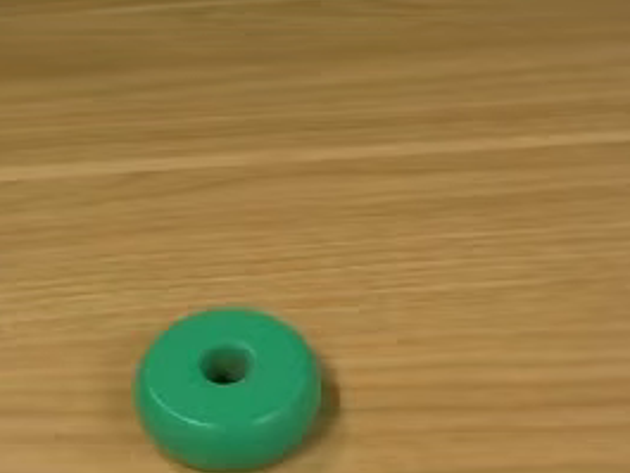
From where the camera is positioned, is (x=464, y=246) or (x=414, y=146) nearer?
(x=464, y=246)

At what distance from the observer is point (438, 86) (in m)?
0.467

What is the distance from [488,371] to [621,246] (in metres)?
0.091

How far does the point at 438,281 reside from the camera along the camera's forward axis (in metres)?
0.350

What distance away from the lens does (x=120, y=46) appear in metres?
0.508

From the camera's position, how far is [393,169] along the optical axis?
1.343 feet

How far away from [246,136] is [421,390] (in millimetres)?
171

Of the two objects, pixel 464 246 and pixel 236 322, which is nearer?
pixel 236 322

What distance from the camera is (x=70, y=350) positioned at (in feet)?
1.044

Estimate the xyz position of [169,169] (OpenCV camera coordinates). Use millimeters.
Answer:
(-65, -30, 408)

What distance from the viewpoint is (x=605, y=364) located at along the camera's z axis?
1.039ft

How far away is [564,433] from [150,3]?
1.223 feet

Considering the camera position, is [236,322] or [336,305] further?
[336,305]

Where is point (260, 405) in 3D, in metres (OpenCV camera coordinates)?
(-0.016, 0.050, 0.273)

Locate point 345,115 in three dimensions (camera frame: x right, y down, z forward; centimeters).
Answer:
(1.4, -5.8, 44.6)

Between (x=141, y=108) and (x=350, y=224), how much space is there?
139mm

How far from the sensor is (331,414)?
0.974 feet

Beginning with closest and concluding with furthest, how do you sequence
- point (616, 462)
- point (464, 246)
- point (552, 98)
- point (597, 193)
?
point (616, 462) → point (464, 246) → point (597, 193) → point (552, 98)

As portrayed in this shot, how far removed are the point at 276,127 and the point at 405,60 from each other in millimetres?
94

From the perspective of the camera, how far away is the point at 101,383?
306mm

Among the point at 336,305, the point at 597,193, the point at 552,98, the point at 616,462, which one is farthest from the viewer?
the point at 552,98

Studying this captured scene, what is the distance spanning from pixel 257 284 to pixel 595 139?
7.08 inches

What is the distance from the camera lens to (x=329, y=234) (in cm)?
37.2
